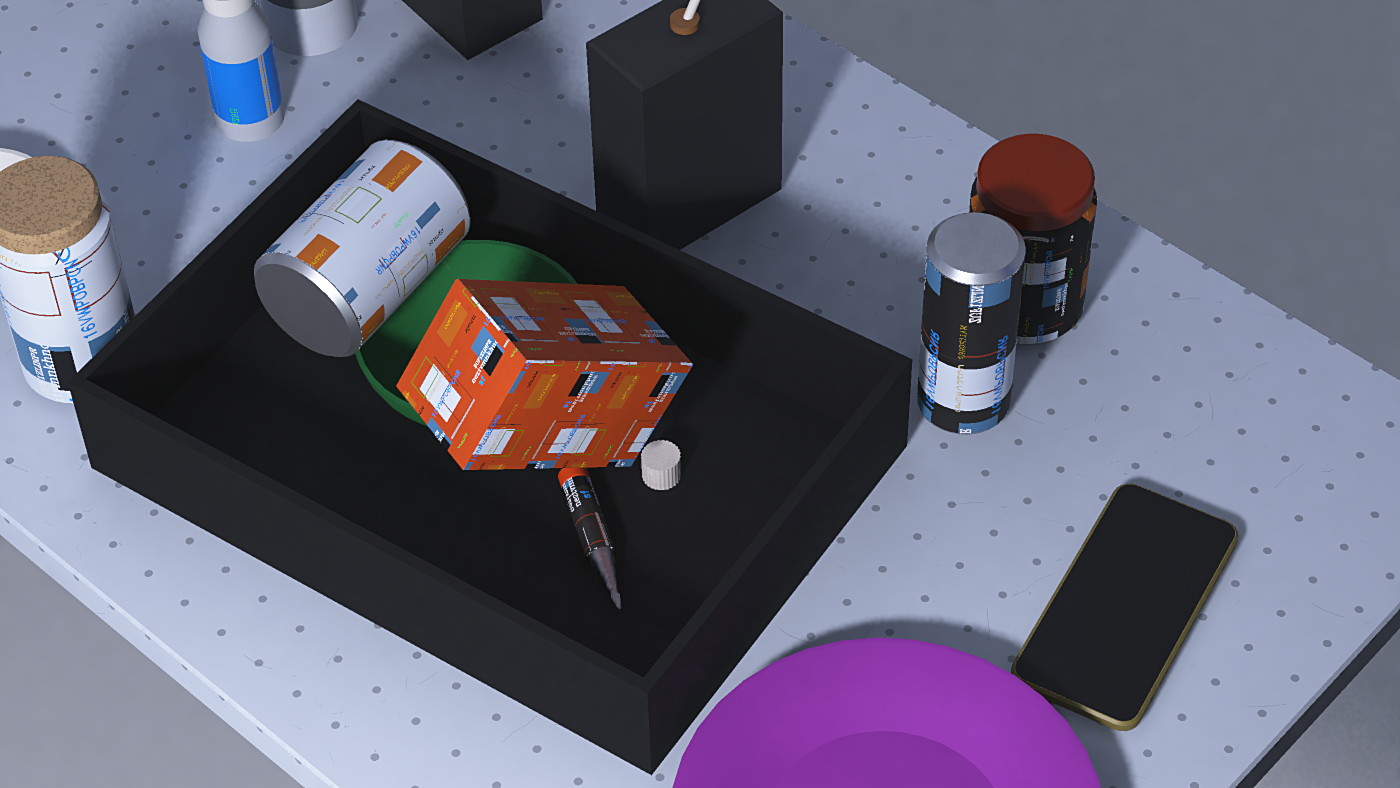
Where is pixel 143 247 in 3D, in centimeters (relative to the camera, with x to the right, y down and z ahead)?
(-33.5, -8.8, 176.8)

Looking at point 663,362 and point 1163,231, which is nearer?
point 663,362

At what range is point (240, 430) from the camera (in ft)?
5.482

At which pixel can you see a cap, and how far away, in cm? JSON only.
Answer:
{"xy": [661, 464], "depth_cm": 162.8}

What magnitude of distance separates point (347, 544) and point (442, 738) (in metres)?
0.113

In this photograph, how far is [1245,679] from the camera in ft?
5.100

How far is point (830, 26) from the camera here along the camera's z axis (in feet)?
10.552

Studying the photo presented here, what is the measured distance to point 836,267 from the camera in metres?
1.749

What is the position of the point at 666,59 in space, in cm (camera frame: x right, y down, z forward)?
(-1.9, -18.8, 165.1)

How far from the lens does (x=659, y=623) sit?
1.580m

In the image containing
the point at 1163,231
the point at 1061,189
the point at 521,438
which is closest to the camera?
the point at 521,438

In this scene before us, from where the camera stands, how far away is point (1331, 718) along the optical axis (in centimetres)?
262.5

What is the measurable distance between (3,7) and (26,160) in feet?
1.063

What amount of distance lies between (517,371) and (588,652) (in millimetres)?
146

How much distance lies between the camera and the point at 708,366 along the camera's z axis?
66.79 inches

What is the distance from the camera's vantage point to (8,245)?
1.590m

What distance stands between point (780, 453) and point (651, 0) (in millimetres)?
388

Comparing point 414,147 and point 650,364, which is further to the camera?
point 414,147
